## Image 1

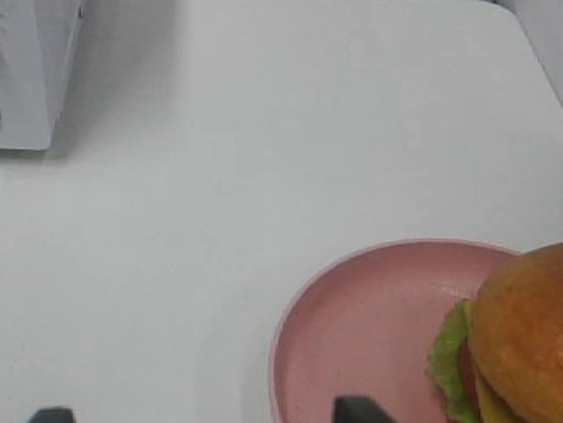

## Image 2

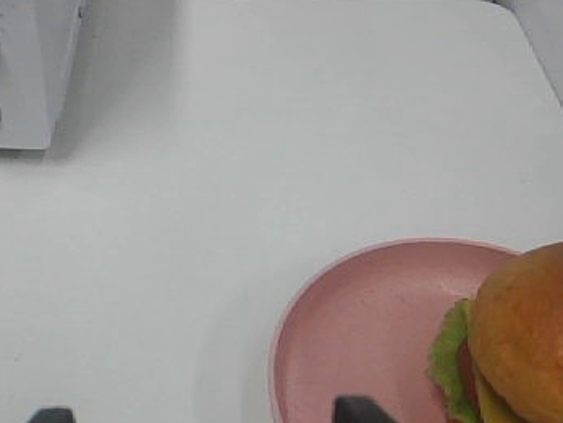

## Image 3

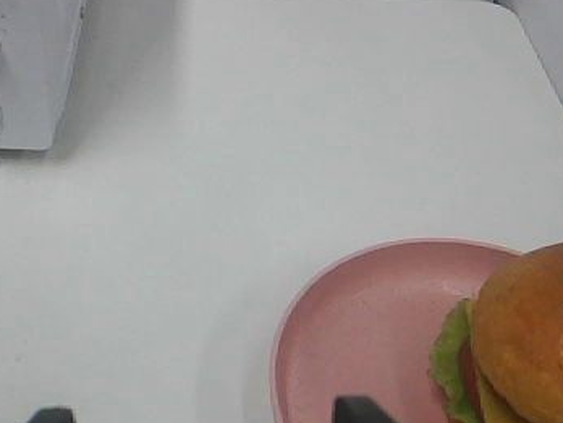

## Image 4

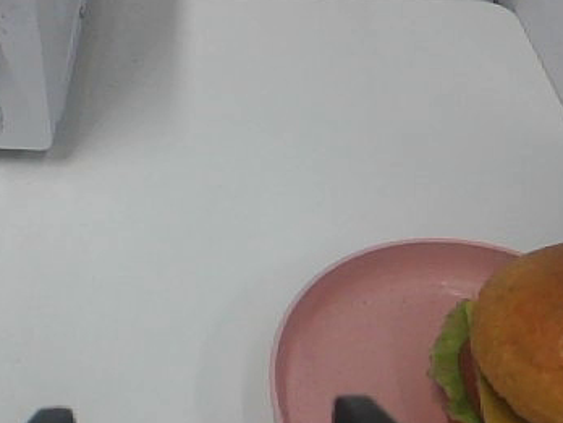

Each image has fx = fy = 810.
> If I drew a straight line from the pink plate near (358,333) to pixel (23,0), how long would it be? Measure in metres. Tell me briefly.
My estimate is 0.254 metres.
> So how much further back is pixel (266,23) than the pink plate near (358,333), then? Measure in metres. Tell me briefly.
0.229 metres farther.
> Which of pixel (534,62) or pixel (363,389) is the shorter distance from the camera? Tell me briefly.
The nearer one is pixel (363,389).
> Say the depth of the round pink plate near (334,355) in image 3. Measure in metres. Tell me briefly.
The camera is 0.425 metres from the round pink plate near (334,355) in image 3.
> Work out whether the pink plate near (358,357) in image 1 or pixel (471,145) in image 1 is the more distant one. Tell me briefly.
I think pixel (471,145) in image 1.
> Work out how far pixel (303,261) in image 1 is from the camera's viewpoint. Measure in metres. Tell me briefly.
Close to 0.483 metres.
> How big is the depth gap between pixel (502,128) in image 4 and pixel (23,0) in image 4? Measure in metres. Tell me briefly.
The gap is 0.163 metres.
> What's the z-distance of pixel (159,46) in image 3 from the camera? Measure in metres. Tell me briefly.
I'd say 0.629 metres.
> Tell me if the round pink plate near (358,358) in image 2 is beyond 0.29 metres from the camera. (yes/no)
yes
